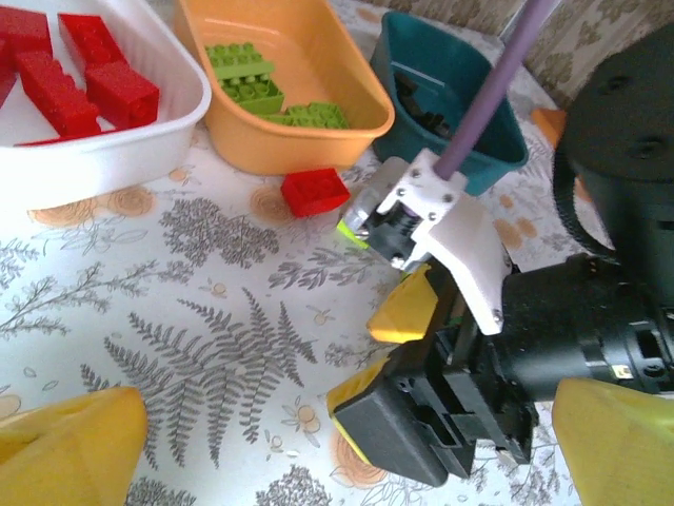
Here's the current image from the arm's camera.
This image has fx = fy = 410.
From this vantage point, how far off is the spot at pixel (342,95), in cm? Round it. Its depth is about 42 cm.
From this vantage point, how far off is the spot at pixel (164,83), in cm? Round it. Its depth is about 32 cm.
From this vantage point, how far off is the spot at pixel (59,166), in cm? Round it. Its depth is about 22 cm.
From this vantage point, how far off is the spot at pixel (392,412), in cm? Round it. Its depth is about 17 cm.
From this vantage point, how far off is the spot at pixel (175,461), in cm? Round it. Its depth is about 21 cm.
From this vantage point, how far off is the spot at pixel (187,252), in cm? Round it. Its depth is about 28 cm.
